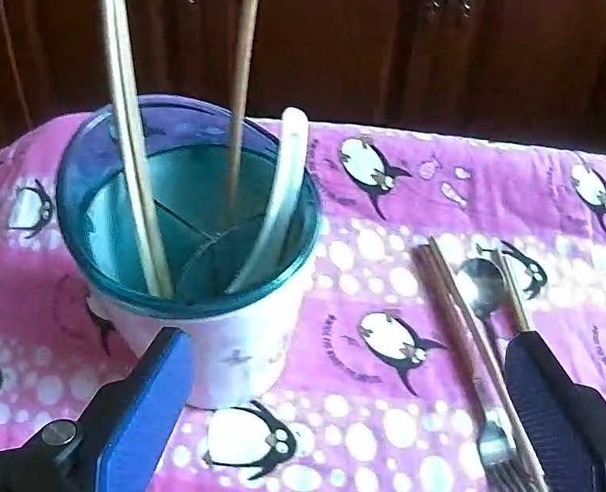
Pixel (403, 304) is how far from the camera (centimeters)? 32.0 cm
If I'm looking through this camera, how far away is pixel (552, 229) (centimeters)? 34.9 cm
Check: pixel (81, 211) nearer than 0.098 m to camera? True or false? false
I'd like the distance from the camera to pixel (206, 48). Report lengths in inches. 30.0 in
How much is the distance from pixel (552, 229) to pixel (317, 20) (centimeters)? 54.0 cm
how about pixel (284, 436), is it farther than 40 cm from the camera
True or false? false
